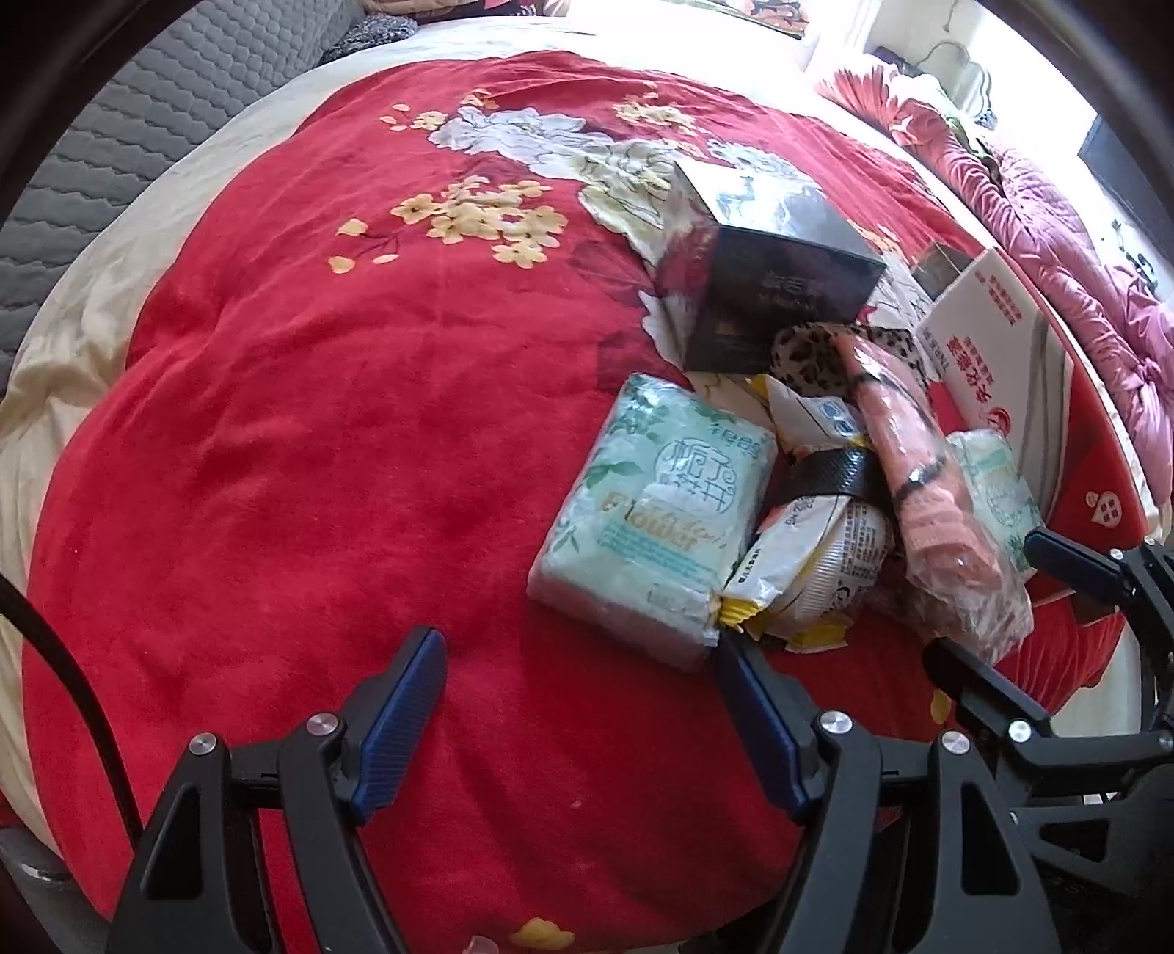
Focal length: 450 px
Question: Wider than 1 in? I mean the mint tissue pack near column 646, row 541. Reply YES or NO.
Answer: YES

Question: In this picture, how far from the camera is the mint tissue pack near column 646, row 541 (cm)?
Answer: I'd say 11.1 cm.

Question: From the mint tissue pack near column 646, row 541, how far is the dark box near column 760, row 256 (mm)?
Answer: About 109 mm.

